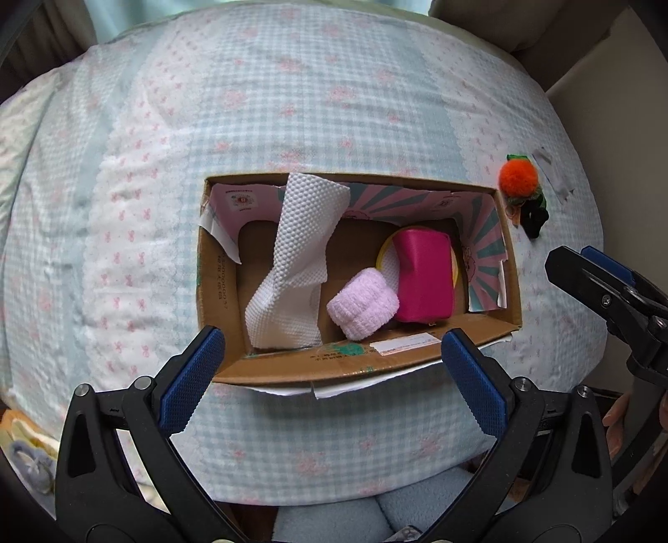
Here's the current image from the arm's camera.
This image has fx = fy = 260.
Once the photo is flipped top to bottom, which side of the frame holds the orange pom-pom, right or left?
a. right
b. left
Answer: a.
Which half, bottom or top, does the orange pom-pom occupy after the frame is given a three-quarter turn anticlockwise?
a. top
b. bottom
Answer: b.
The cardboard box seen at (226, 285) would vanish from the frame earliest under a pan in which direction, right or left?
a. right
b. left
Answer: a.
